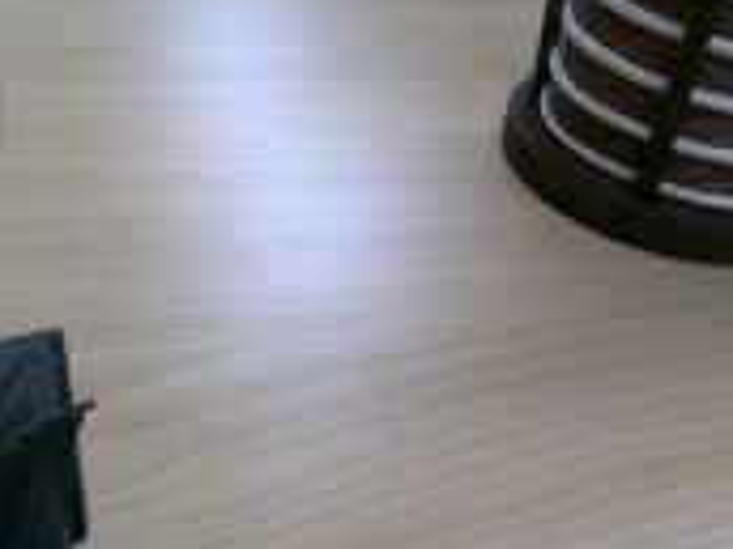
Which one's further back, the point at (236, 36) or the point at (334, 346)? Return JSON.
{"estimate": "point at (236, 36)"}
How far is the point at (573, 287) from where the picture was taken? [centimeters] Return JSON.
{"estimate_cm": 23.8}
Is the point at (683, 274) further away from the camera than the point at (500, 385)? Return JSON.
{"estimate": true}
What distance is there between the point at (27, 231) and the point at (334, 346)? [centimeters] Return JSON.
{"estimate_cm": 8.0}
how far is the point at (500, 385) from the point at (683, 274) in real life
[centimeters] Return JSON.
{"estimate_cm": 7.8}
What's the depth to the point at (475, 308)? [centimeters] Return JSON.
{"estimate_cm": 22.4}
Let me know the depth of the point at (27, 231). [centimeters] Return JSON.
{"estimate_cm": 22.7}
